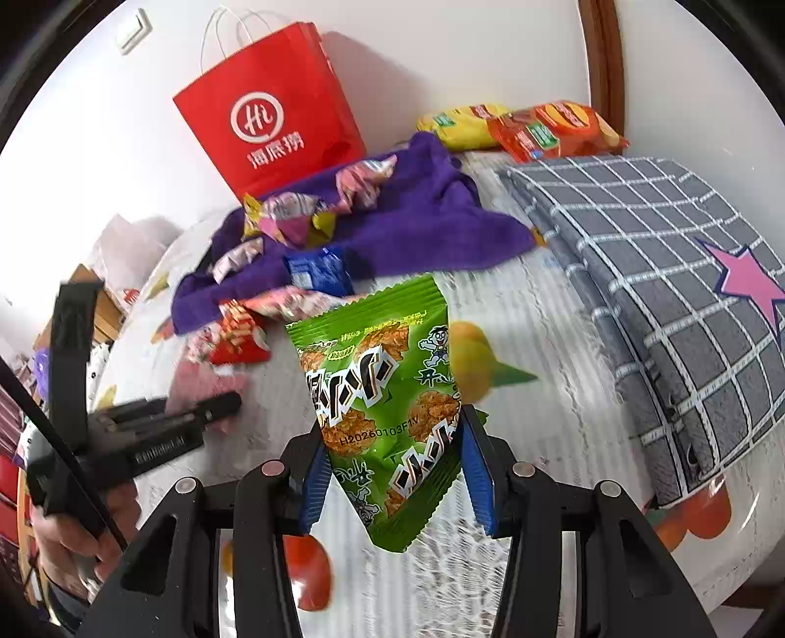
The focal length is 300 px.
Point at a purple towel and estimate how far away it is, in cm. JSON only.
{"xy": [429, 222], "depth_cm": 22.2}
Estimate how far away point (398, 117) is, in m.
0.437
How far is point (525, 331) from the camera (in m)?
0.186
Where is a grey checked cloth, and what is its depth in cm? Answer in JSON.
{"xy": [595, 204], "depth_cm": 19.9}
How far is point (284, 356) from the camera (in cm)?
23.2
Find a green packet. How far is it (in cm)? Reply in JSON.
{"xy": [382, 388], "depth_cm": 9.3}
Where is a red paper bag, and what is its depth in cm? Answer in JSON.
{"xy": [268, 114], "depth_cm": 31.7}
